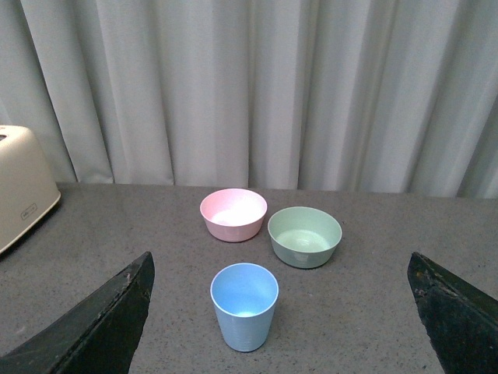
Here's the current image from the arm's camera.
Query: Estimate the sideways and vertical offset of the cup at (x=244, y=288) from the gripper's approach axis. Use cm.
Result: Go 1.5 cm to the left and 23.6 cm down.
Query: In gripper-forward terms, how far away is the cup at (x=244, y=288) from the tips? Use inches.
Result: It's 8.0 in.
